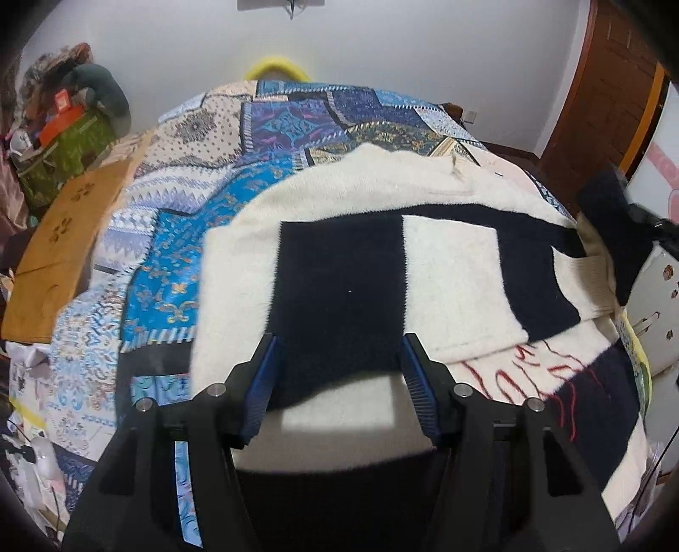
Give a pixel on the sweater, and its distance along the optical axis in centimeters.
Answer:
(446, 271), 18.6 centimeters

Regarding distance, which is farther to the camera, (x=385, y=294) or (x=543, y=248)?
(x=543, y=248)

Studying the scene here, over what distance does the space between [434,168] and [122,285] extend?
378mm

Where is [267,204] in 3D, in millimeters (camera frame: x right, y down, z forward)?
(-68, -65, 230)

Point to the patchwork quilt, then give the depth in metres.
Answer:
(221,204), 0.308 metres

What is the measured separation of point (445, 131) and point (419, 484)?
634 millimetres

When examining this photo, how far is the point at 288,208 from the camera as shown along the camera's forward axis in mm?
227

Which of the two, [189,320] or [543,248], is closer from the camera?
[189,320]

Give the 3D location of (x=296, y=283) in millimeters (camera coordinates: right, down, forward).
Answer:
(-32, 7, 184)

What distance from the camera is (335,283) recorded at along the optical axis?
7.17 inches

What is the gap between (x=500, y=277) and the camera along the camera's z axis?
0.194 metres

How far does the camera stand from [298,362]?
0.142m

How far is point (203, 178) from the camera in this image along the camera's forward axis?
0.396m

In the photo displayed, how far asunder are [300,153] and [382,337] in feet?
0.969

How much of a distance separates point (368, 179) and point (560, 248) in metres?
0.249

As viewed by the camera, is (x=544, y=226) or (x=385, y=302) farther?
(x=544, y=226)

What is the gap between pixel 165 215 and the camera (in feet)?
1.092

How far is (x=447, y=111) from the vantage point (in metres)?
0.775

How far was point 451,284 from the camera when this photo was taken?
7.11 inches
